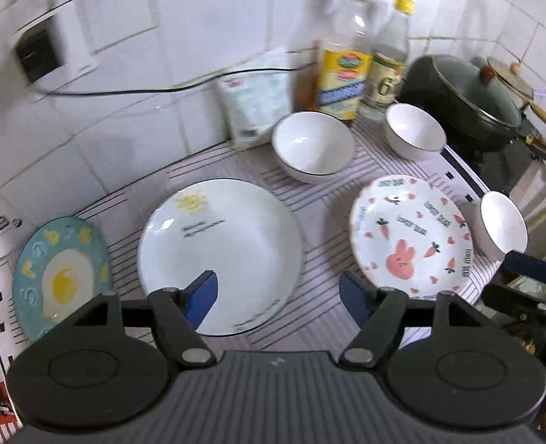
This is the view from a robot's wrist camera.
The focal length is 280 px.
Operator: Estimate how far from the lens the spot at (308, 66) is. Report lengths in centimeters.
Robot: Somewhere near 38.8 centimeters.
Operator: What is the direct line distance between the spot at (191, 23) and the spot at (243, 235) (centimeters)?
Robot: About 27.2 centimeters.
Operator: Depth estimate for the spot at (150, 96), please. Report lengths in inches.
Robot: About 11.8 inches from the camera.
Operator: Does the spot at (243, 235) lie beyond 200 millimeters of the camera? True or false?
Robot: True
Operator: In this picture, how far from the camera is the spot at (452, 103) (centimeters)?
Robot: 44.2 centimeters, roughly.
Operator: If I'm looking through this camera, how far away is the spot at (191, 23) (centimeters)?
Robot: The spot at (191, 23) sits about 25.1 centimeters away.
